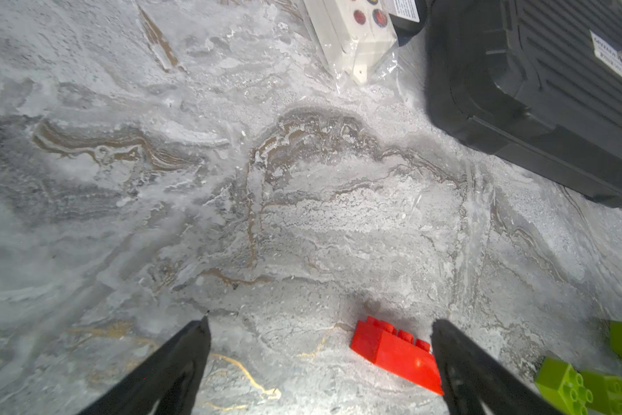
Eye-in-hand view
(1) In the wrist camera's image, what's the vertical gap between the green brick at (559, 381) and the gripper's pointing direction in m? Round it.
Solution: 0.15 metres down
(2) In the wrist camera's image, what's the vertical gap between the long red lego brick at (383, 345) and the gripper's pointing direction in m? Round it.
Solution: 0.05 metres down
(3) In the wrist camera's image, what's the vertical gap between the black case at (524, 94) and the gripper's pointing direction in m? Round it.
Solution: 0.07 metres up
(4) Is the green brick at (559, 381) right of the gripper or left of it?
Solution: right
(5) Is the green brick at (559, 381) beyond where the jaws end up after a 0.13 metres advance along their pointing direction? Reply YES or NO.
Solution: NO
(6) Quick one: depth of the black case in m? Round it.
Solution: 0.19 metres
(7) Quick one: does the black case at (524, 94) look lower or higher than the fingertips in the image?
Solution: higher
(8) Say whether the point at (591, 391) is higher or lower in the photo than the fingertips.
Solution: lower
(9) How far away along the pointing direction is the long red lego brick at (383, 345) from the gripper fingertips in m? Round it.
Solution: 0.03 metres
